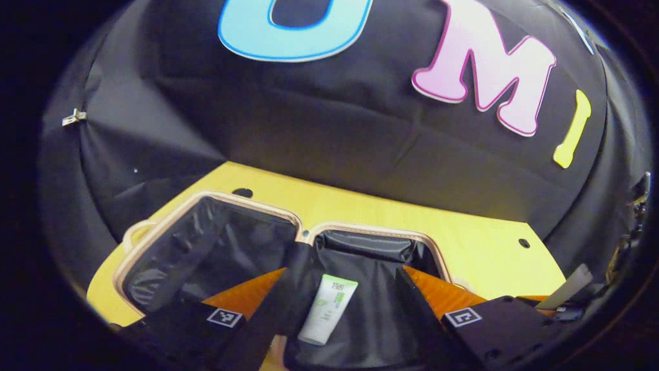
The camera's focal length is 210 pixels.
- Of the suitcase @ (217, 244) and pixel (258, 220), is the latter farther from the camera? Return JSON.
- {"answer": true}
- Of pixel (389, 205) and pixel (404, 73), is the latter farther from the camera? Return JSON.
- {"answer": false}
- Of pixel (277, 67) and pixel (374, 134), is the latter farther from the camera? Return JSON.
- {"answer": true}
